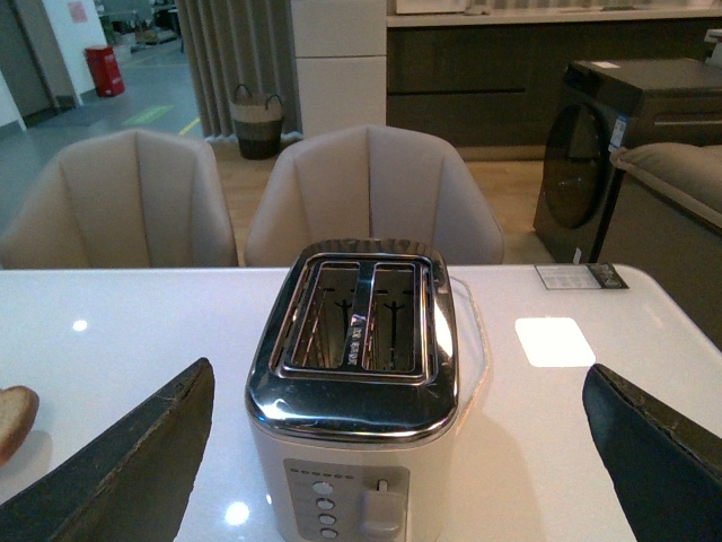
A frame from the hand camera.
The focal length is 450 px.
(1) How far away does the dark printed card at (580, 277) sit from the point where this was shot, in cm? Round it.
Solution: about 75 cm
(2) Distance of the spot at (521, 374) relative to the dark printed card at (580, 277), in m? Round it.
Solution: about 0.27 m
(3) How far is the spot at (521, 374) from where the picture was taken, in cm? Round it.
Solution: about 57 cm
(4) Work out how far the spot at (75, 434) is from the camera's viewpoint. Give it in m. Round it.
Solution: about 0.50 m
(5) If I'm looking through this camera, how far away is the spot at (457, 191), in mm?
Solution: about 878 mm
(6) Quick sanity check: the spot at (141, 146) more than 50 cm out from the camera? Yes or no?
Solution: yes
